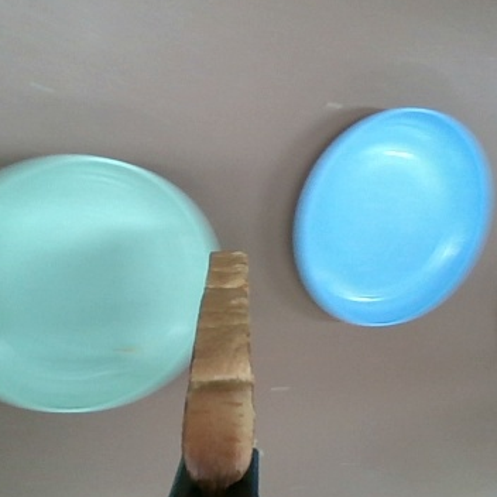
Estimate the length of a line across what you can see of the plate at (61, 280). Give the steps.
True size ≈ 19.9 cm
Opposite edges: (32, 409), (92, 156)
Size in the image = √((92 - 32)² + (409 - 156)²) = 260 px
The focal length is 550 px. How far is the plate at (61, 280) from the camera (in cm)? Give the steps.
Distance = focal length × true size / size in the image = 550 × 19.9 / 260 = 42.1 cm
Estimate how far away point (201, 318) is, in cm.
17.1
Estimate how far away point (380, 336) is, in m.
0.557
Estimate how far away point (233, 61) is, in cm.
41.4
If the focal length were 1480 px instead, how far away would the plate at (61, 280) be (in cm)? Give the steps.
Distance = focal length × true size / size in the image = 1480 × 19.9 / 260 = 113.3 cm
